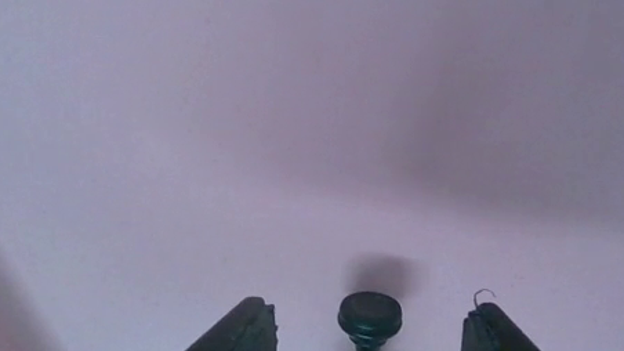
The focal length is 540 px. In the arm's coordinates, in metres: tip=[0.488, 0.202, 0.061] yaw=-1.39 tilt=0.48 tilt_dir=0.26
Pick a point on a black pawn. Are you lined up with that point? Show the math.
Black pawn: at (372, 317)
Spot straight below the gripper: (381, 276)
Gap right in the picture ~ -0.002 m
Gap up in the picture ~ -0.007 m
Picture right, in the arm's axes = (cos(yaw), sin(yaw)) = (cos(-1.39), sin(-1.39)) = (0.180, -0.984)
Picture up, in the arm's axes = (-sin(yaw), cos(yaw)) = (0.984, 0.180)
Move = gap right * picture right + gap up * picture up = -0.002 * (0.180, -0.984) + (-0.007) * (0.984, 0.180) = (-0.007, 0.001) m
New position = tip + move = (0.488, 0.202) + (-0.007, 0.001) = (0.481, 0.203) m
Length of the move = sqrt((-0.007)**2 + 0.001**2) = 0.007 m
Lined up (within 0.02 m)? 0.007 < 0.02, so yes
